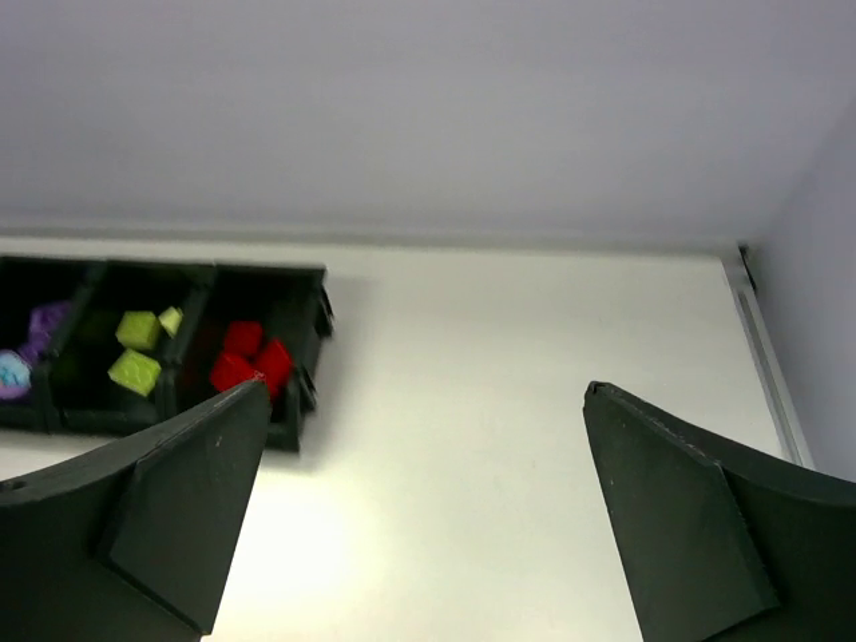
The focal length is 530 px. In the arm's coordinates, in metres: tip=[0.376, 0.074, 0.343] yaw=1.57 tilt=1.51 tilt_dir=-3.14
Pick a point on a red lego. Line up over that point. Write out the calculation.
Red lego: at (242, 340)
Where the gripper would land: (445, 602)
Error right in the image ≈ -0.203 m
Error up in the image ≈ 0.234 m
Image right, in the arm's axes = (cos(yaw), sin(yaw)) = (cos(1.57), sin(1.57)) = (0.001, 1.000)
Image up, in the arm's axes = (-sin(yaw), cos(yaw)) = (-1.000, 0.001)
Move = error right × image right + error up × image up = -0.203 × (0.001, 1.000) + 0.234 × (-1.000, 0.001) = (-0.234, -0.203) m
New position = tip + move = (0.376, 0.074) + (-0.234, -0.203) = (0.142, -0.129) m
Distance to move = √((-0.234)² + (-0.203)²) = 0.310 m
Already lined up (within 0.02 m)? 0.310 ≥ 0.02, so no
